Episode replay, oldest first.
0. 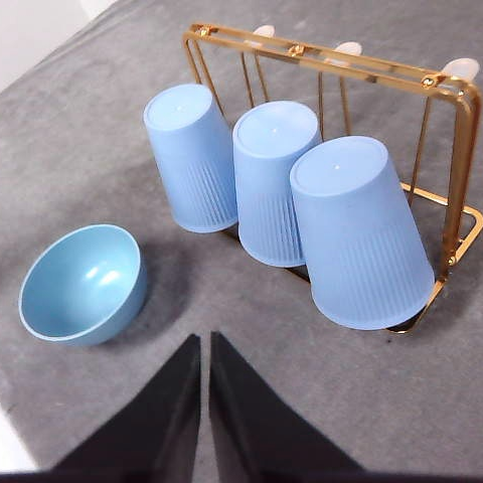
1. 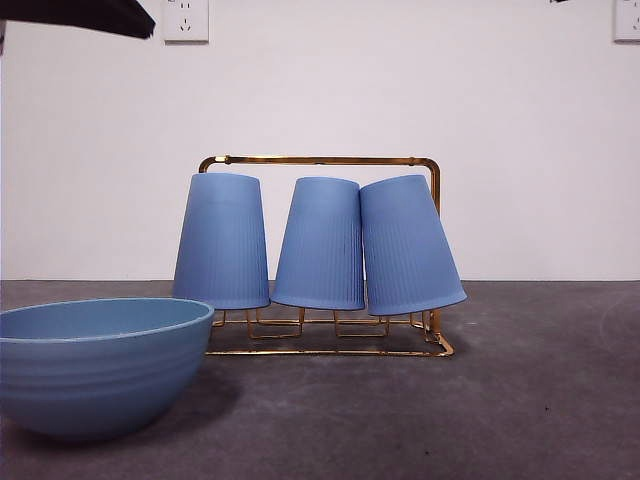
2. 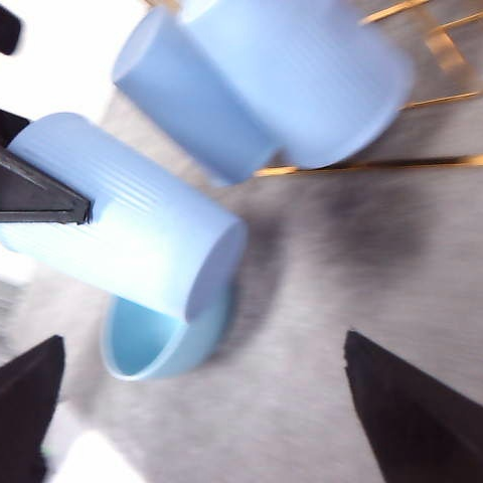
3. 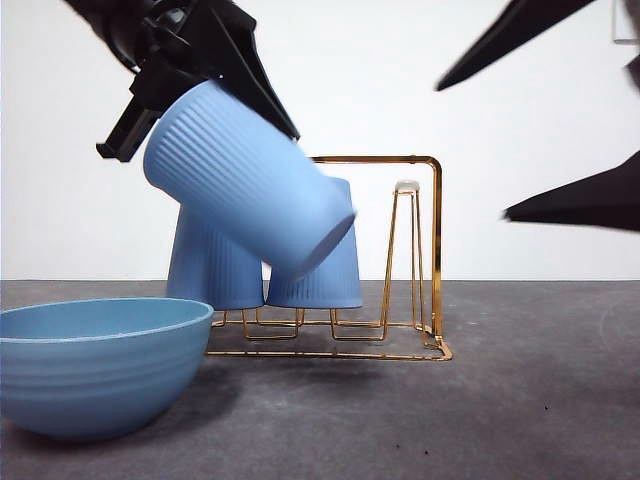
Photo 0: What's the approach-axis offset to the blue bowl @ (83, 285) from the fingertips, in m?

0.301 meters

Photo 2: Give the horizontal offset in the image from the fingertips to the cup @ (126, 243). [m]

0.035 meters left

